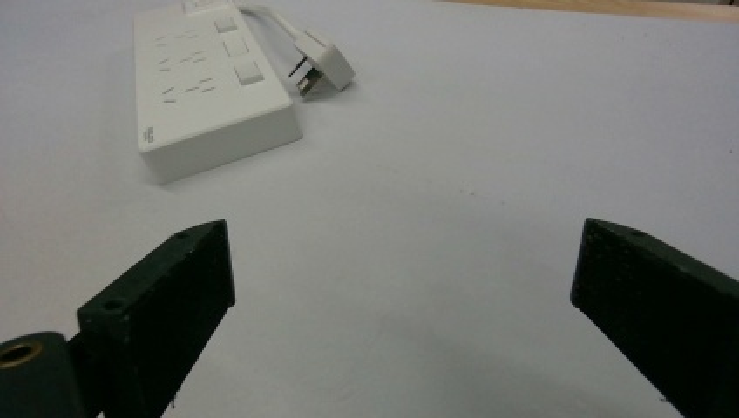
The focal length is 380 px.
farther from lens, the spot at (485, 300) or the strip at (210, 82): strip at (210, 82)
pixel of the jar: not in this picture
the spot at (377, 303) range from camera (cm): 15.4
